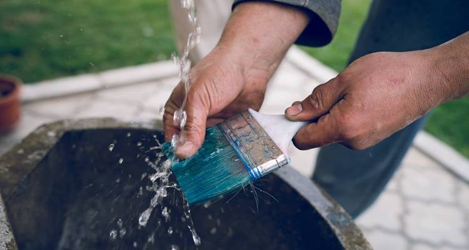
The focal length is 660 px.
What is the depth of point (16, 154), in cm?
81.7
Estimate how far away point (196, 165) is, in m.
0.759
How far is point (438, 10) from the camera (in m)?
0.911
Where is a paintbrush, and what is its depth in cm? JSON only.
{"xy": [234, 154], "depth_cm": 74.7}
